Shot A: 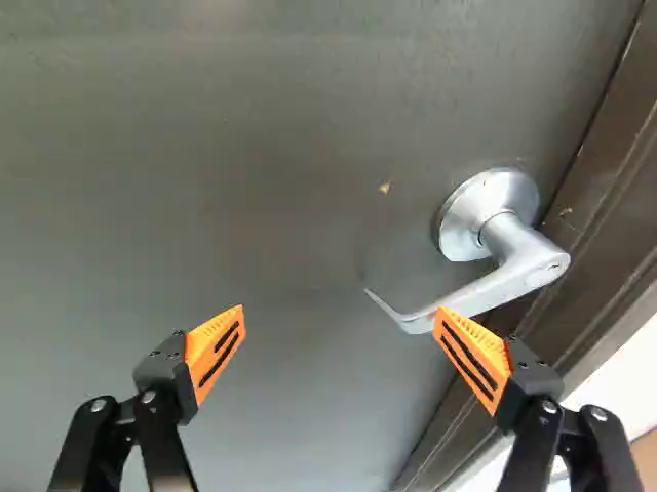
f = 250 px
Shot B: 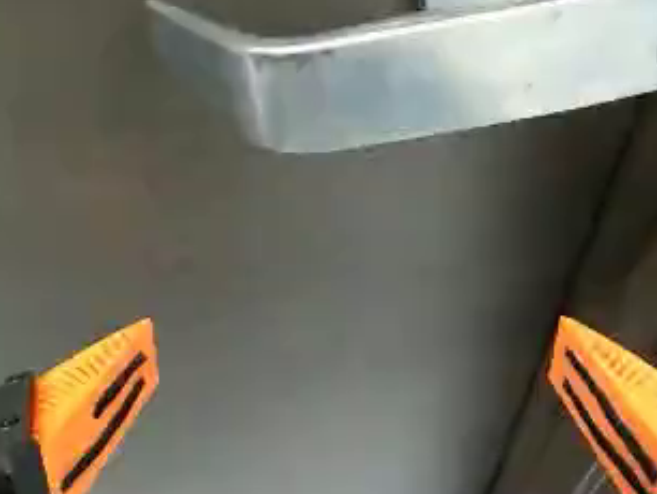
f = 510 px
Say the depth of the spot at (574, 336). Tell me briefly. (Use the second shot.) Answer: Estimated at 17 cm.
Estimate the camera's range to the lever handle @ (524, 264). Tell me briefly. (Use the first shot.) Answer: Close to 15 cm.
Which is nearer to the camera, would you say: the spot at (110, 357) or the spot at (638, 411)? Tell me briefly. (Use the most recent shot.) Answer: Looks like the spot at (638, 411).
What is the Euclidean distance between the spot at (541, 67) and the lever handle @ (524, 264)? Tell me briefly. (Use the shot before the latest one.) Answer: Just about 12 cm.
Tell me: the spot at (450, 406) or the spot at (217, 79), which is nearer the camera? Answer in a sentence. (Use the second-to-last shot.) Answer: The spot at (217, 79) sits closer.
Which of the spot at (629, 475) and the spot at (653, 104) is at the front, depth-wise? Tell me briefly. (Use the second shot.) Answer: the spot at (629, 475)
